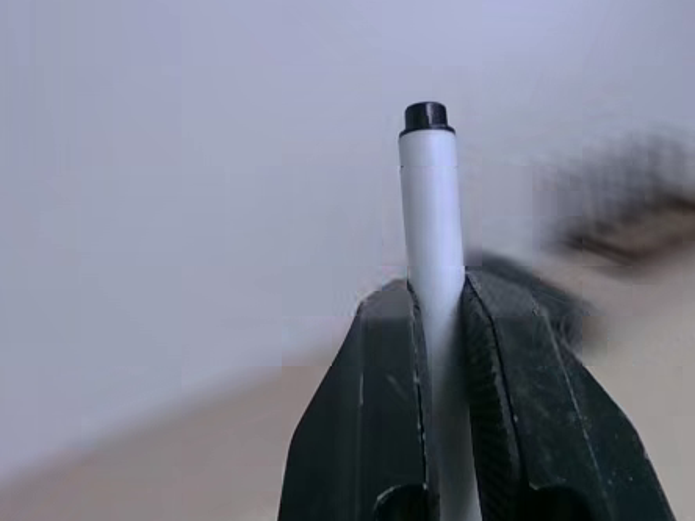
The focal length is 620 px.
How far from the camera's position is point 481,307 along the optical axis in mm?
82

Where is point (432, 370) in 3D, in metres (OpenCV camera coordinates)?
(0.013, 0.016, 0.091)

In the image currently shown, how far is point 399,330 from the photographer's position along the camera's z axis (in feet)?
0.26

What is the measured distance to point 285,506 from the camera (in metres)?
0.06

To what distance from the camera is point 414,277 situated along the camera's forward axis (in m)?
0.10

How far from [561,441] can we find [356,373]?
2.4 centimetres

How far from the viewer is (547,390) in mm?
67

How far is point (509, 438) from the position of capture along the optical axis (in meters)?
0.06

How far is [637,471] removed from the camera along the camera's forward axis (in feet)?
0.20

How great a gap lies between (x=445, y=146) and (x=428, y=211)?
0.01 metres

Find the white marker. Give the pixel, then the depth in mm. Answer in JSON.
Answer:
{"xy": [429, 304], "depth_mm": 92}

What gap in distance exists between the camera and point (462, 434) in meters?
0.09

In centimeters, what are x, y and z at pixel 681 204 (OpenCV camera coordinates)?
(42.8, -7.2, 75.9)
